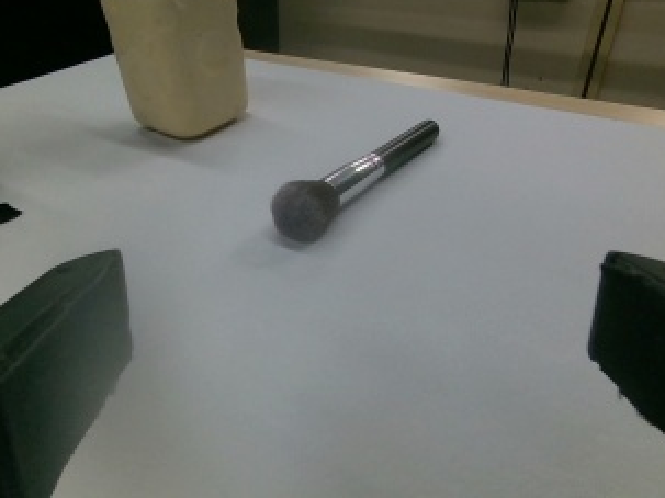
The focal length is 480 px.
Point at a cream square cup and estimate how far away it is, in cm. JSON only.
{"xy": [172, 16], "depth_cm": 32.9}
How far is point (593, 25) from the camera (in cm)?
124.6
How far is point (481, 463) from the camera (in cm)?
15.8
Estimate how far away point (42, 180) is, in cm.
34.2
